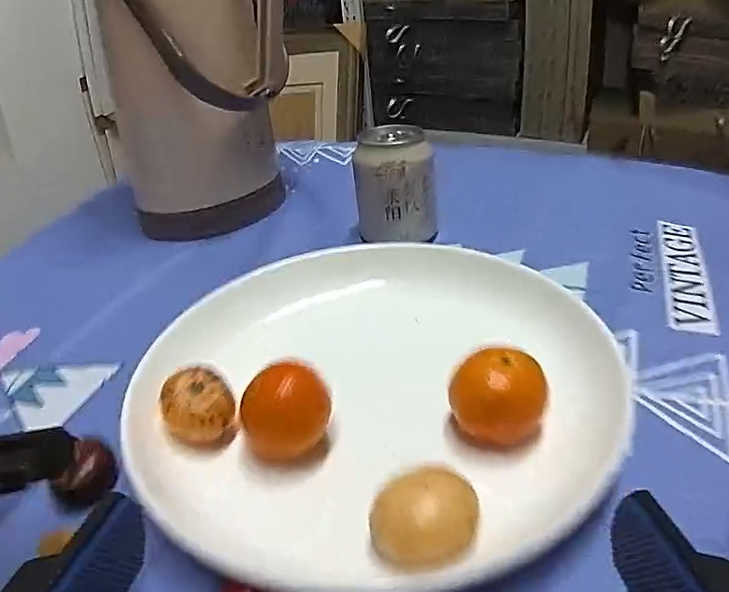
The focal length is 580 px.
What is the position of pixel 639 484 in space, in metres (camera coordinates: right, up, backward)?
(0.131, -0.088, -0.241)

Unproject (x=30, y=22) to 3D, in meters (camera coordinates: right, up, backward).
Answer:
(-0.877, 0.738, -1.208)

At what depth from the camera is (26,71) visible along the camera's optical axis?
4.084 feet

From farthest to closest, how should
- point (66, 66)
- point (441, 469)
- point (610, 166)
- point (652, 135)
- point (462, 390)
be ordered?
point (66, 66) → point (652, 135) → point (610, 166) → point (462, 390) → point (441, 469)

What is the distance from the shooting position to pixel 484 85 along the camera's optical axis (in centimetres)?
134.1

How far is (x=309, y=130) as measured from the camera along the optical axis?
1441 mm

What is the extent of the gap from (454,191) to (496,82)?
0.916 meters

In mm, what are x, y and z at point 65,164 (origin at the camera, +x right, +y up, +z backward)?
(-832, 379, -1425)

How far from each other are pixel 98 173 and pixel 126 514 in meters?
1.650

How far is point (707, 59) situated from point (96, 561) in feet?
4.566

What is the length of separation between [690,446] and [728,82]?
1169mm

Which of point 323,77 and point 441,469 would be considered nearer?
point 441,469

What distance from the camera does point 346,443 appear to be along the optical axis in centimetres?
28.4

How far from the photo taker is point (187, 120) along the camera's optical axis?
478 millimetres

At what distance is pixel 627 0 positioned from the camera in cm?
111.8

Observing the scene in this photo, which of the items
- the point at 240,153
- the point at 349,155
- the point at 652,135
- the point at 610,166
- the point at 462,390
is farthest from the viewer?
the point at 652,135

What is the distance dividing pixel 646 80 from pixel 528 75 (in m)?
0.289

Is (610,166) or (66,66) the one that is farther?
(66,66)

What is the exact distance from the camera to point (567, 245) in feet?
1.462

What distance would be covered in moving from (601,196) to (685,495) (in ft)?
1.167

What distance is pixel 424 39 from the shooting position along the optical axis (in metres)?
1.338

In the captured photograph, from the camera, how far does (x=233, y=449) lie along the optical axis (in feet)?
0.923

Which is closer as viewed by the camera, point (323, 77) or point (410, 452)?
point (410, 452)
